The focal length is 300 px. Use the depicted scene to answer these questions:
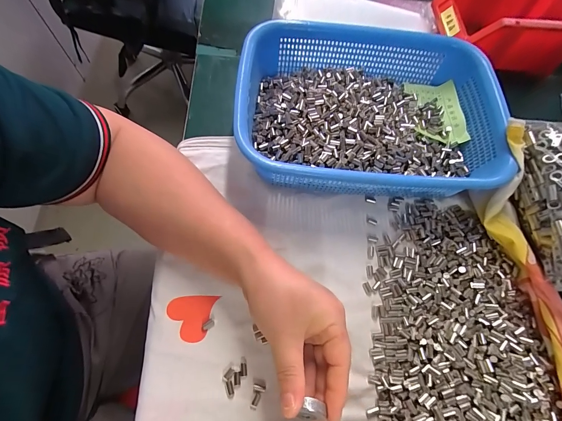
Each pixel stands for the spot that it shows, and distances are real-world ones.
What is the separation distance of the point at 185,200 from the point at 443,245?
266mm

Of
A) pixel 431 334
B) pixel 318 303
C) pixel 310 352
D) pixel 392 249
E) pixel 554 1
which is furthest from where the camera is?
pixel 554 1

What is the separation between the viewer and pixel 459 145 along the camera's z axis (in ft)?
1.173

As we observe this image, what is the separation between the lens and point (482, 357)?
26.9 cm

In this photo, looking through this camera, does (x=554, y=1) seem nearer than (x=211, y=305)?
No

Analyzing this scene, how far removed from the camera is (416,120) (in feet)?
1.194

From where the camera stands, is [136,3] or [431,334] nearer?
[431,334]

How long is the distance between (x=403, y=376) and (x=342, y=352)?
0.095m

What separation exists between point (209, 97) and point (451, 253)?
343 mm

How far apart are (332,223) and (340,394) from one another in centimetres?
16.5

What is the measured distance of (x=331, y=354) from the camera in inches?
8.71

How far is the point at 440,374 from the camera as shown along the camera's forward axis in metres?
0.266

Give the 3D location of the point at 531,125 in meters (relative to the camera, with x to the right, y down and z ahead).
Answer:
(0.245, -0.083, 0.291)

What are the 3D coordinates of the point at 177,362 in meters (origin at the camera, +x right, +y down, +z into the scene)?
(-0.092, 0.135, 0.265)

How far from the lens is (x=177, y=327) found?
0.275 metres

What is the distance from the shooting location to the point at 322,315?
0.730 feet

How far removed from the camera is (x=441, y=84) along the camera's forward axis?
39.3cm

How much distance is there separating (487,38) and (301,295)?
41.3 cm

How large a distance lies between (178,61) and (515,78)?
4.043 ft

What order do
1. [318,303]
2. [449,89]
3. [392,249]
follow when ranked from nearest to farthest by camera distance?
[318,303] < [392,249] < [449,89]

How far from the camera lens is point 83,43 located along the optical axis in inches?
40.00

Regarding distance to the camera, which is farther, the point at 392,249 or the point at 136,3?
the point at 136,3

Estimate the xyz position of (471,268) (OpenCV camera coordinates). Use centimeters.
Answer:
(19.2, 5.8, 30.0)
